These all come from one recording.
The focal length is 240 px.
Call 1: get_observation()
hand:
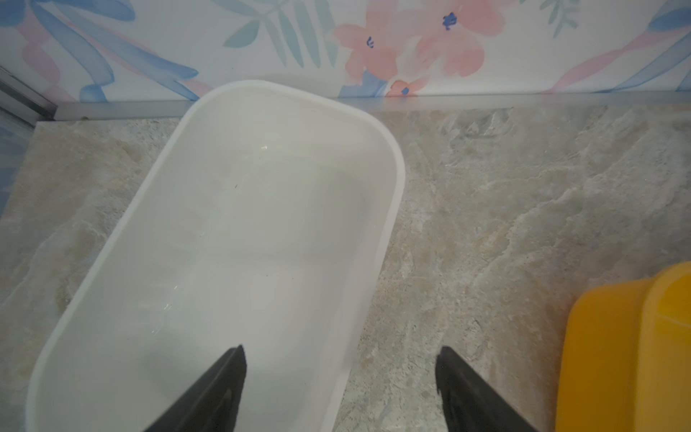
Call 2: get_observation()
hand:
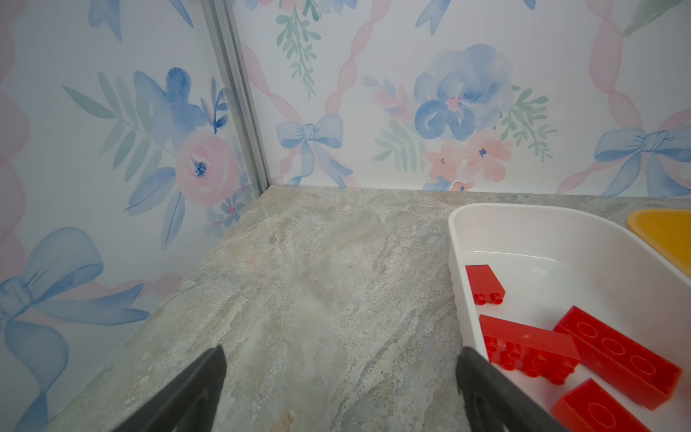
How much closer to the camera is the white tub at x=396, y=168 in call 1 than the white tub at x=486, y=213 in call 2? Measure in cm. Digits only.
13.1
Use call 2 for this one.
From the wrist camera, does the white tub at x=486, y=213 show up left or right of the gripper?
right
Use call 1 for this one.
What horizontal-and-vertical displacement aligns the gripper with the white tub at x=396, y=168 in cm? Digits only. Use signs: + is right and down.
(3.9, -4.5)
